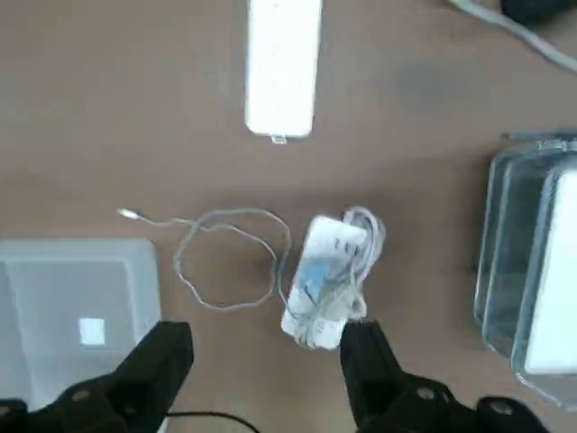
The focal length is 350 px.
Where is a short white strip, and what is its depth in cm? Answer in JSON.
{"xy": [311, 320], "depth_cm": 48.0}
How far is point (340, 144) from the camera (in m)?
0.471
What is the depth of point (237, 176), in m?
0.479
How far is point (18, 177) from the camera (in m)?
0.474
